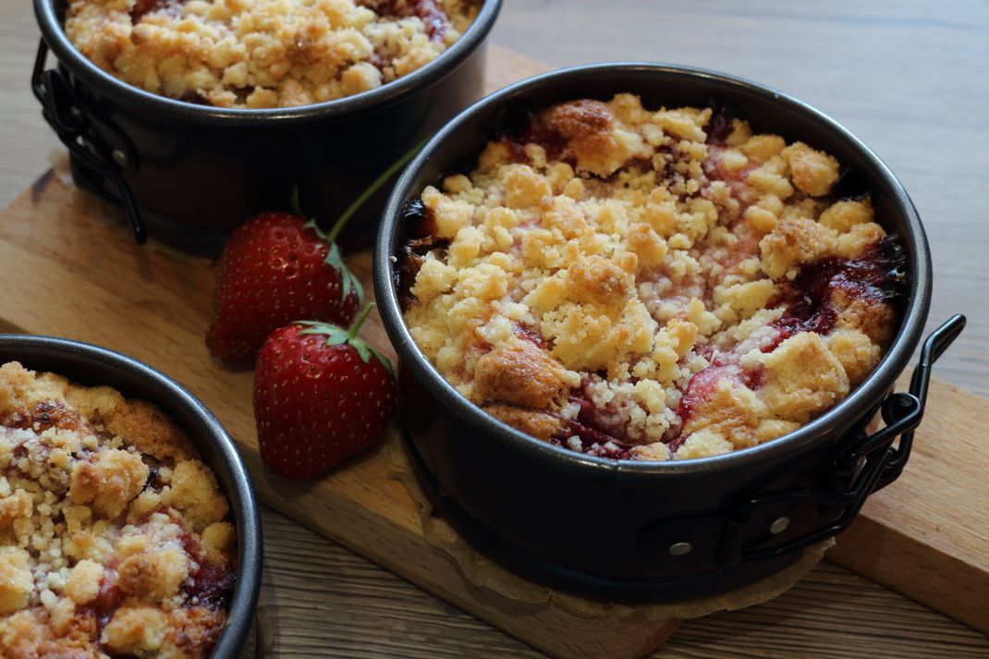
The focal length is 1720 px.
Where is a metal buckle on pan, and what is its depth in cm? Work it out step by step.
Location: (848, 464)
Opposite edges: (722, 567), (963, 327)
Span in pixels = sqrt((963 - 722)**2 + (567 - 327)**2) = 340 px
Actual span ~ 7.0 cm
Depth = focal length * actual span / span in pixels = 1720 * 7.0 / 340 = 35.4 cm
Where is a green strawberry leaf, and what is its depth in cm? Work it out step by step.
Location: (348, 337)
Opposite edges: (296, 321), (391, 362)
Span in pixels = sqrt((391 - 296)**2 + (362 - 321)**2) = 103 px
Actual span ~ 2.3 cm
Depth = focal length * actual span / span in pixels = 1720 * 2.3 / 103 = 38.4 cm
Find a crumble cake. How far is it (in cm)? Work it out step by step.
Location: (649, 280)
Opposite edges: (399, 268), (894, 296)
Span in pixels = sqrt((894 - 399)**2 + (296 - 268)**2) = 496 px
Actual span ~ 10.8 cm
Depth = focal length * actual span / span in pixels = 1720 * 10.8 / 496 = 37.5 cm
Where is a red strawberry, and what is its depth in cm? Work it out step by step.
Location: (320, 396)
Opposite edges: (286, 474), (369, 304)
Span in pixels = sqrt((369 - 286)**2 + (474 - 304)**2) = 189 px
Actual span ~ 4.2 cm
Depth = focal length * actual span / span in pixels = 1720 * 4.2 / 189 = 38.2 cm
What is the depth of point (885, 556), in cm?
39.4
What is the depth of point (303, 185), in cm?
42.0
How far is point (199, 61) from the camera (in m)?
0.415
